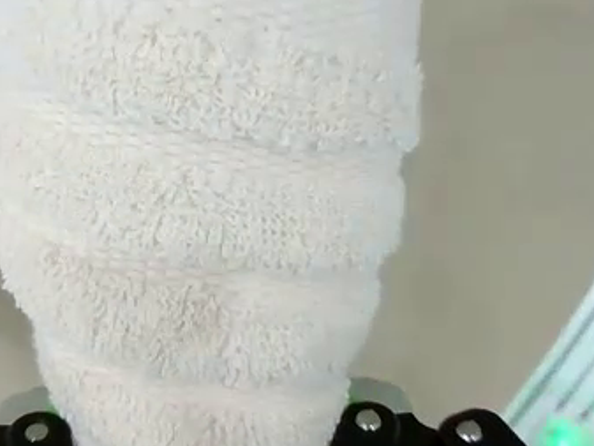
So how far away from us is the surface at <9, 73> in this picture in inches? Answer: The camera is 3.3 in from the surface at <9, 73>.
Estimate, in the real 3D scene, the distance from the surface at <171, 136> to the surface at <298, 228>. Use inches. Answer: I'd say 0.9 in.
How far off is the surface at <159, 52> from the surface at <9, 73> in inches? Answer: 1.0 in or so.
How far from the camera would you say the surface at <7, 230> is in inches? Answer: The camera is 3.7 in from the surface at <7, 230>.
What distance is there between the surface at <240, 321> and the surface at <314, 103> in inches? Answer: It comes to 1.4 in.
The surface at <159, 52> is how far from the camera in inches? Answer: 3.1 in or so.
